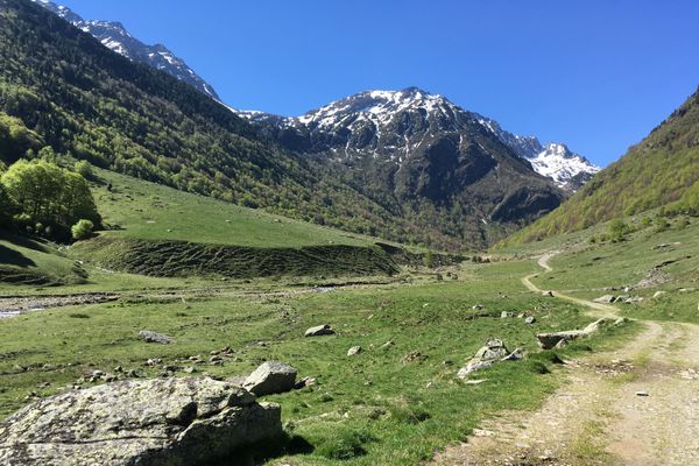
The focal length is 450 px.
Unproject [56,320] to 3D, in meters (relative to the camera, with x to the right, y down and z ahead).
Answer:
(-33.70, 10.12, 51.53)

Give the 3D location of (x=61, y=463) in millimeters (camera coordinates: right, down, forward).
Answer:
(-7009, 5593, 10891)

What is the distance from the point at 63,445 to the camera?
11391mm

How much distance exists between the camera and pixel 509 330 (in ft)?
134

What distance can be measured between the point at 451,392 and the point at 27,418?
53.0 feet

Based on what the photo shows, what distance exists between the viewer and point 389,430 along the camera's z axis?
1570 centimetres

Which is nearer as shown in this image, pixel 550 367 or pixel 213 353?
pixel 550 367

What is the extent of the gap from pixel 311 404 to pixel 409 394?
220 inches

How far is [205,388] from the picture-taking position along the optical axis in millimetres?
14023

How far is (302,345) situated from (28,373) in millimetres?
21962

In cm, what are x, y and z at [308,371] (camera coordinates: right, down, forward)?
(-310, 1034, 3356)

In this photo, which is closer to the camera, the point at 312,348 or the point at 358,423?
the point at 358,423

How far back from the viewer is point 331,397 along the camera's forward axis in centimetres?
2430

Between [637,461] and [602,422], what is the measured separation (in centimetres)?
317

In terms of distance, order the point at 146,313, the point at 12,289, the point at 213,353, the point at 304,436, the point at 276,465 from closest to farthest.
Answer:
1. the point at 276,465
2. the point at 304,436
3. the point at 213,353
4. the point at 146,313
5. the point at 12,289

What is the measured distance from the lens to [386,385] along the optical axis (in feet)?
87.9

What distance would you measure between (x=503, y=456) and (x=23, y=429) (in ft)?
44.1

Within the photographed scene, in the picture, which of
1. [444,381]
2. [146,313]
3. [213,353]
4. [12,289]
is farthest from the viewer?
[12,289]

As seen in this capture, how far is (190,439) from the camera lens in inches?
488

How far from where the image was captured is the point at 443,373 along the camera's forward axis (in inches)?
1057

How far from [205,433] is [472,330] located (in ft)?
111

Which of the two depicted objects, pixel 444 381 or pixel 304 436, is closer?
pixel 304 436

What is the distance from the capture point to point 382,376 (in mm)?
29109
